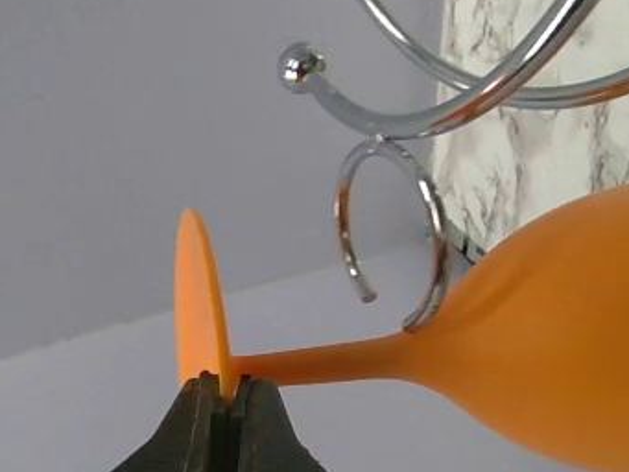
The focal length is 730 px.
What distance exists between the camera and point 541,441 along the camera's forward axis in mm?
166

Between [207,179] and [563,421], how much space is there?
0.462 m

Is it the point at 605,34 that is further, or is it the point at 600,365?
the point at 605,34

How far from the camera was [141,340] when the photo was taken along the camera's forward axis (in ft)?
1.978

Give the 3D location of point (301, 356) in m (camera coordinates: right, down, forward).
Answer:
(-0.003, 0.027, 0.159)

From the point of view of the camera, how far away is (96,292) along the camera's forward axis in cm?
59.5

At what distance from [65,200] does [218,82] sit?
0.481ft

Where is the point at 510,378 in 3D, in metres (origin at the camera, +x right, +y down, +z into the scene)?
(0.043, 0.032, 0.162)

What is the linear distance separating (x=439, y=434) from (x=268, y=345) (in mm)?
160

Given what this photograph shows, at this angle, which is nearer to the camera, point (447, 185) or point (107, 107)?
point (107, 107)

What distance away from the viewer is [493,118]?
0.560 metres

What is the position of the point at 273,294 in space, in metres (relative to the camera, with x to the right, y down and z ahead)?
(-0.037, 0.053, 0.654)

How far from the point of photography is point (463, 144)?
601 mm

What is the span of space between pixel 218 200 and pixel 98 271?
0.116 m

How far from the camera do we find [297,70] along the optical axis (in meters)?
0.199

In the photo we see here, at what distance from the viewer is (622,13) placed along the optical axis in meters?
0.430

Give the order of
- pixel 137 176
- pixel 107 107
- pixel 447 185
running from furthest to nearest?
1. pixel 447 185
2. pixel 137 176
3. pixel 107 107

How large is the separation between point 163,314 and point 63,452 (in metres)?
0.164

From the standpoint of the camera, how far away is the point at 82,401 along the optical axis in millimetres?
542

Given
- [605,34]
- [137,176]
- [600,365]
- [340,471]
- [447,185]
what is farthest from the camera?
[447,185]

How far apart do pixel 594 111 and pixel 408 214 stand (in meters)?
0.256

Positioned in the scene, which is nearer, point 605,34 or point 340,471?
point 605,34

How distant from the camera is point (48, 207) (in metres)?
0.543
